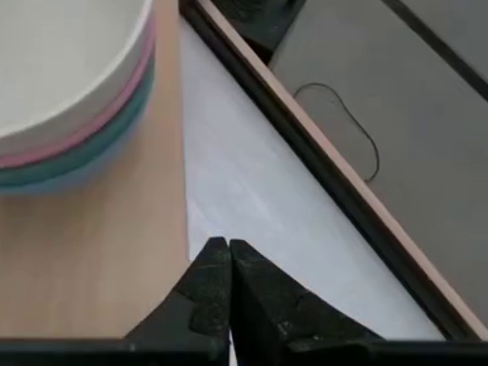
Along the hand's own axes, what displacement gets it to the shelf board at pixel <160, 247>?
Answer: Left by 2.9 centimetres, down by 7.8 centimetres, forward by 14.3 centimetres
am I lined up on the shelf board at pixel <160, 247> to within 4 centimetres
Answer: No
